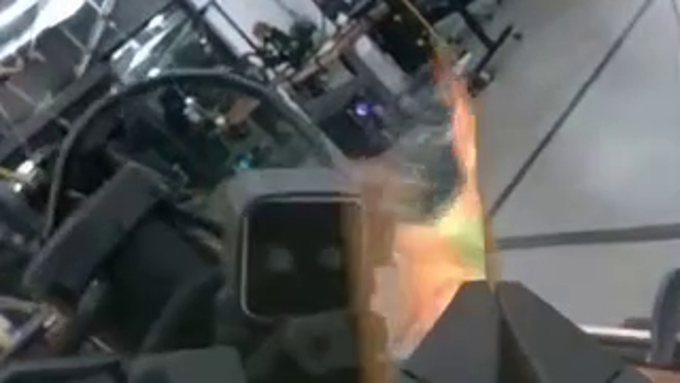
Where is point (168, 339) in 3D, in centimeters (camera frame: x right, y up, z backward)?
(-6.6, -5.9, -28.3)

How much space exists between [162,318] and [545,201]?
2796 mm

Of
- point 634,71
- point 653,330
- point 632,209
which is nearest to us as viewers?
point 653,330

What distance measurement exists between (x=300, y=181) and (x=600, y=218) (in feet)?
8.021

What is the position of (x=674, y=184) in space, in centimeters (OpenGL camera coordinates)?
(117.9, 2.6, -229.5)

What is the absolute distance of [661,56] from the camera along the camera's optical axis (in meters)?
3.117

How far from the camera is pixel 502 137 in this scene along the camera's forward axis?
3.835 m

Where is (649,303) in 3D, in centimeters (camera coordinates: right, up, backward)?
(91.5, -33.1, -193.6)

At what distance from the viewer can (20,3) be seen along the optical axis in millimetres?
5130

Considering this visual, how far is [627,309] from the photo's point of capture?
6.508ft

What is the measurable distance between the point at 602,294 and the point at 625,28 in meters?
2.143

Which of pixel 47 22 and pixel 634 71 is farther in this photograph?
pixel 47 22

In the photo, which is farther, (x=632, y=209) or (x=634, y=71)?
(x=634, y=71)

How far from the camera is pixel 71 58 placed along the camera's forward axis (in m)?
5.456

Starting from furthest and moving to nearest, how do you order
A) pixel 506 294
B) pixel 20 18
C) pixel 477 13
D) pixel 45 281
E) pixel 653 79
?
pixel 477 13 → pixel 20 18 → pixel 653 79 → pixel 45 281 → pixel 506 294

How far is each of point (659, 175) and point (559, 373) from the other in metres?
2.594

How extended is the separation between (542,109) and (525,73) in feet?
2.535

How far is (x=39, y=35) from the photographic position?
17.676ft

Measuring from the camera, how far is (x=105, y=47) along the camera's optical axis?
17.989 ft

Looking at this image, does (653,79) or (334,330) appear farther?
(653,79)

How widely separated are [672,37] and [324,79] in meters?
2.897

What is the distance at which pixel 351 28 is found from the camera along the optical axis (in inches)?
208.54

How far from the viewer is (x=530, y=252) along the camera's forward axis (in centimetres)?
267.7
